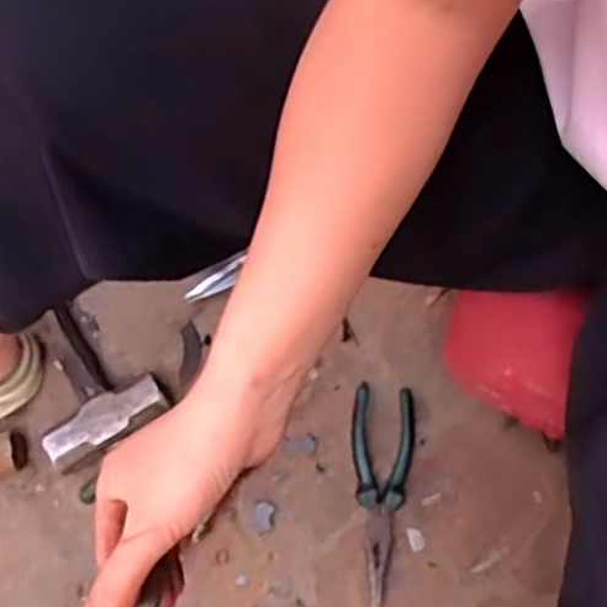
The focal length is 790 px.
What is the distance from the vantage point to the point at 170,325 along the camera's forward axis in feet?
2.558

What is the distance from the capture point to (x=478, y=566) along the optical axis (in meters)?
0.718

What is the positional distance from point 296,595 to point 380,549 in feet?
0.265

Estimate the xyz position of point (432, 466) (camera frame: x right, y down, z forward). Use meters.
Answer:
(0.121, 0.147, 0.746)

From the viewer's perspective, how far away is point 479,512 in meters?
0.734

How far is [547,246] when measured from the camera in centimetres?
50.2

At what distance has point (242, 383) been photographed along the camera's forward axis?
38.4 cm

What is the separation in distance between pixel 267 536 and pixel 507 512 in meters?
0.216

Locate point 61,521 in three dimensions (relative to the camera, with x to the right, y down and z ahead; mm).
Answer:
(-207, 184, 740)

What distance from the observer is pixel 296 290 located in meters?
0.376

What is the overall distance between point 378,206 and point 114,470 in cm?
18.8

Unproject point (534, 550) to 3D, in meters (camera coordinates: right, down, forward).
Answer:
(0.208, 0.216, 0.721)

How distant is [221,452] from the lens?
1.271 ft

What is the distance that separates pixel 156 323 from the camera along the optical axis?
778 mm

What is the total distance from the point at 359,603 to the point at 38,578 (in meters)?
0.271

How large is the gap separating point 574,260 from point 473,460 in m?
0.296

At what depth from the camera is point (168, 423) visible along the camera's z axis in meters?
0.390
